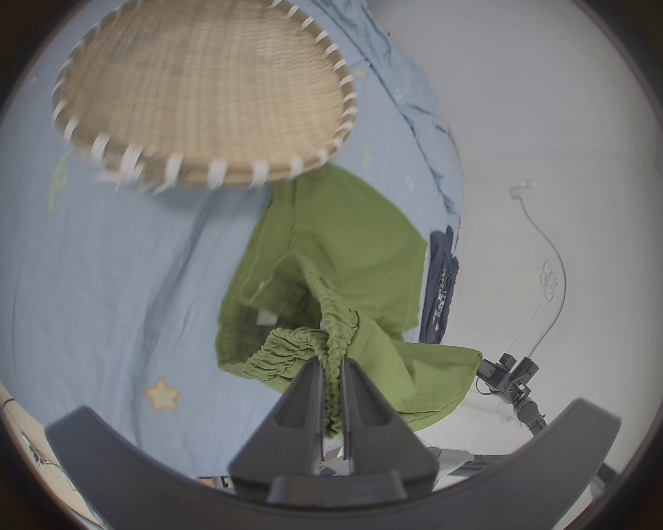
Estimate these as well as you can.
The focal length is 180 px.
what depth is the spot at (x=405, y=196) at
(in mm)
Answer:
roughly 418mm
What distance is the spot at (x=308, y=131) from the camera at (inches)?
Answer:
roughly 6.7in
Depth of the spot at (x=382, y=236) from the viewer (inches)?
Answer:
roughly 11.4in
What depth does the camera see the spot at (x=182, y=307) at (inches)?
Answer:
roughly 5.0in
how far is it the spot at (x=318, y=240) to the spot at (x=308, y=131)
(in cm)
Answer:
roughly 12.6cm
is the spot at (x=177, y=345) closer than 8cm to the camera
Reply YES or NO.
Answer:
NO
